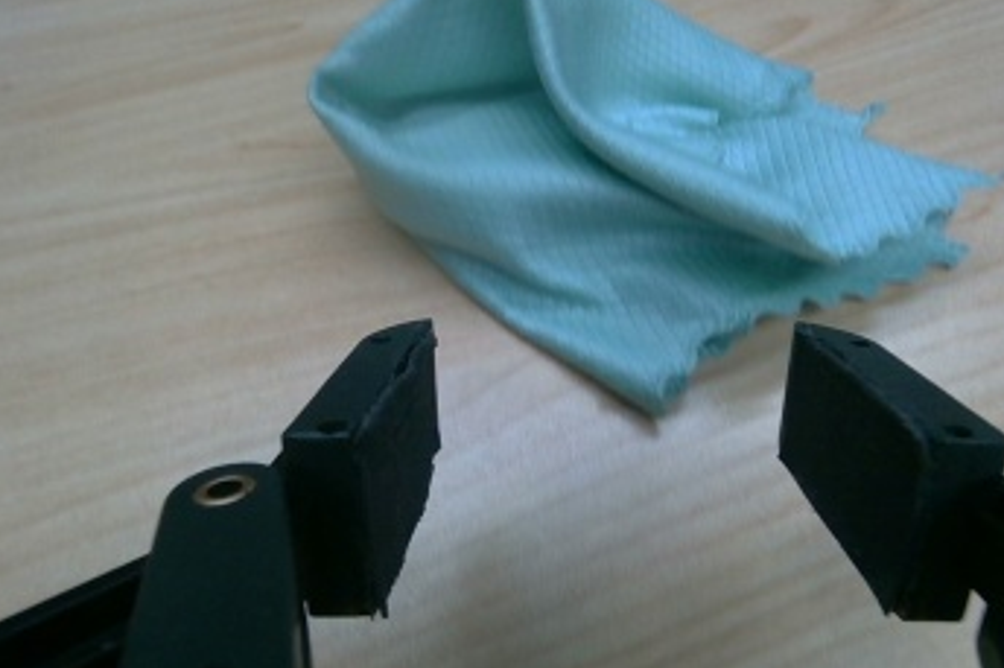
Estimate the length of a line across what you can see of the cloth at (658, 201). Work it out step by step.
Physical size ≈ 12.5 cm
Edge pixels: (361, 29), (833, 303)
Size in the image = √((833 − 361)² + (303 − 29)²) = 546 px
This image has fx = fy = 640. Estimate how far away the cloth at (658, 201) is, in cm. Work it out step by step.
Distance from the camera = focal length × physical size / size in the image = 640 × 12.5 / 546 = 14.7 cm
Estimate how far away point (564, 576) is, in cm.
12.1
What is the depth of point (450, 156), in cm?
15.0
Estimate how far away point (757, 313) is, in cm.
14.5
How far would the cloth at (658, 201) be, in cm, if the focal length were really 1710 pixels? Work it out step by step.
Distance from the camera = focal length × physical size / size in the image = 1710 × 12.5 / 546 = 39.1 cm
